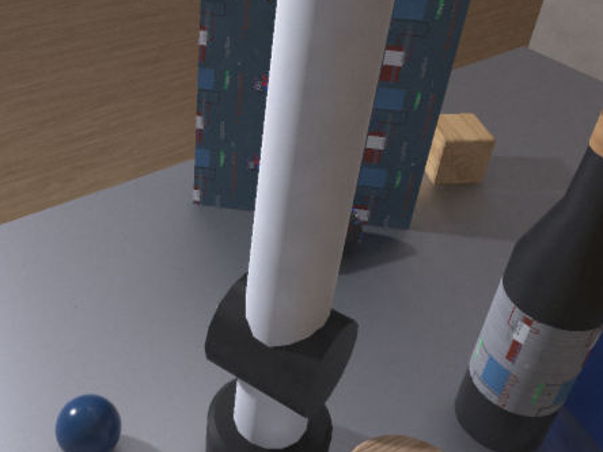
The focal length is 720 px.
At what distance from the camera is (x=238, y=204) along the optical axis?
65.1cm

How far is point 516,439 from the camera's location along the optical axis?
0.48 meters

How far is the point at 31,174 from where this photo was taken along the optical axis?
1844 mm

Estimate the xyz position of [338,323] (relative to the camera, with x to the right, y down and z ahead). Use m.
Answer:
(0.018, 0.050, 0.377)

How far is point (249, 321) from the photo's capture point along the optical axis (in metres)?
0.38

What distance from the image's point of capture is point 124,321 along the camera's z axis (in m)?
0.53

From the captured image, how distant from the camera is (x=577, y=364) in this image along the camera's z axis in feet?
1.44

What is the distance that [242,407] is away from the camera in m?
0.41

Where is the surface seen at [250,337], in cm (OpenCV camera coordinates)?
(-2.7, 5.8, 37.6)

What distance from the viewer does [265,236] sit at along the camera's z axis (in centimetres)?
33.5

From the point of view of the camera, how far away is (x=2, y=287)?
0.54 m
